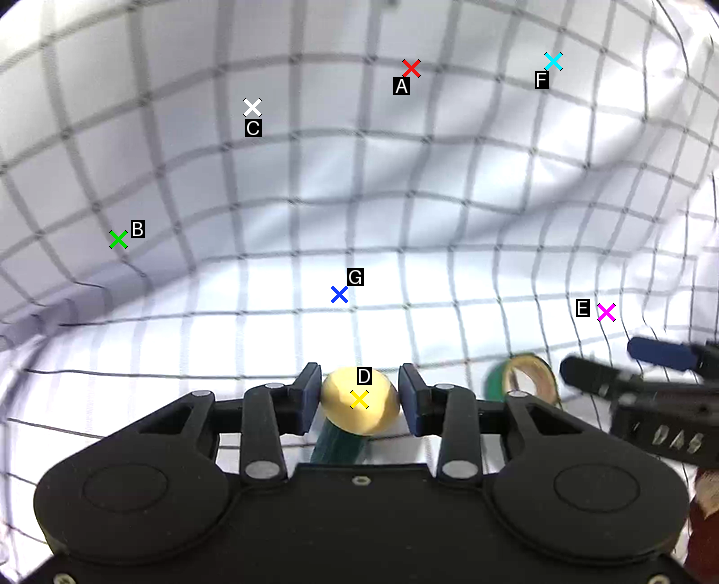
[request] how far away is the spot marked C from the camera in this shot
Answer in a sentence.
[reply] I'd estimate 125 mm.
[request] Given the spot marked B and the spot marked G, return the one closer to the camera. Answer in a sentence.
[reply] Pretty sure it's the spot marked B.
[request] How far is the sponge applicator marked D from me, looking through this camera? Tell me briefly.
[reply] 125 mm, roughly.
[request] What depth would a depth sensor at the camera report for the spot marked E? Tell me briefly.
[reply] Roughly 226 mm from the viewpoint.
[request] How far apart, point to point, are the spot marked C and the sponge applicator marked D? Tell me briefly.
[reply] Roughly 131 mm.
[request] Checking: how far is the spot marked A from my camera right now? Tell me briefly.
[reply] 126 mm or so.
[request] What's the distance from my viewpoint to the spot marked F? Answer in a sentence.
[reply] Its depth is about 123 mm.
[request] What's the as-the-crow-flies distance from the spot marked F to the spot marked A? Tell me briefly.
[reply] approx 80 mm
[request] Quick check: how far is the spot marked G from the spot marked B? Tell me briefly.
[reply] 131 mm
